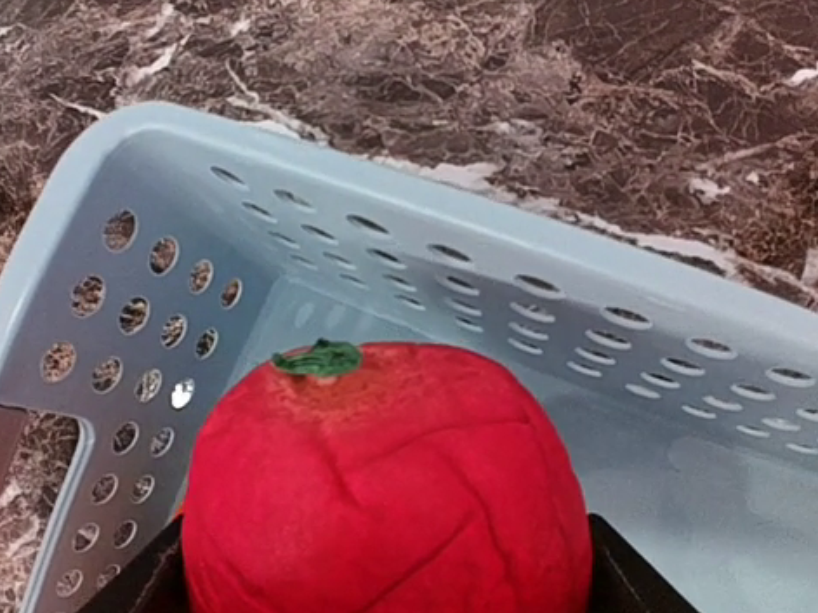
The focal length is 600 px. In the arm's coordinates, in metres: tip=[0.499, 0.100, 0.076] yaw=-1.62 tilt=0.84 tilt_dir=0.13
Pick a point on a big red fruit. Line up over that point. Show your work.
Big red fruit: at (388, 513)
Spot straight below the gripper: (390, 548)
Offset right in the image ≈ 0.007 m
Offset up in the image ≈ 0.008 m
Image right, in the arm's axes = (cos(yaw), sin(yaw)) = (cos(-1.62), sin(-1.62)) = (-0.049, -0.999)
Image up, in the arm's axes = (-sin(yaw), cos(yaw)) = (0.999, -0.049)
Move = offset right * image right + offset up * image up = 0.007 * (-0.049, -0.999) + 0.008 * (0.999, -0.049) = (0.008, -0.007) m
New position = tip + move = (0.499, 0.100) + (0.008, -0.007) = (0.507, 0.093) m
Distance to move = sqrt(0.008^2 + (-0.007)^2) = 0.011 m
Lined up already (within 0.02 m)? 0.011 < 0.02, so yes
